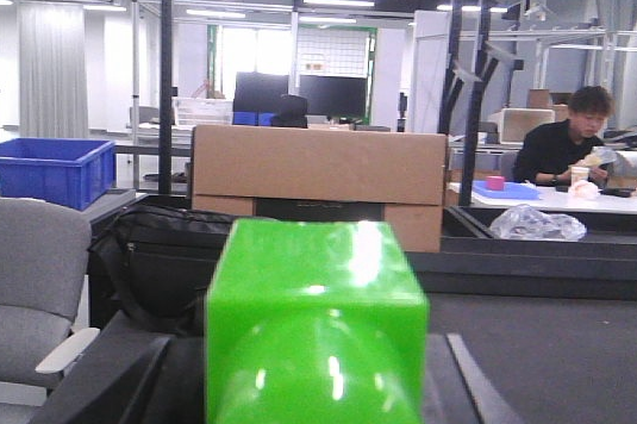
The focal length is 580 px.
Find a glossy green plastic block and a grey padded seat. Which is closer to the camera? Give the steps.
Glossy green plastic block: at (317, 334), depth ≈ 8.0 cm
Grey padded seat: at (7, 257), depth ≈ 124.1 cm
Comparison: 8.0 < 124.1
Closer: glossy green plastic block
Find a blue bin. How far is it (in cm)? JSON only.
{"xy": [68, 173], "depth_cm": 148.6}
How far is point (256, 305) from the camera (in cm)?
8.4
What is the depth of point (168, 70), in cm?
157.1
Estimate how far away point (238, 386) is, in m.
0.077
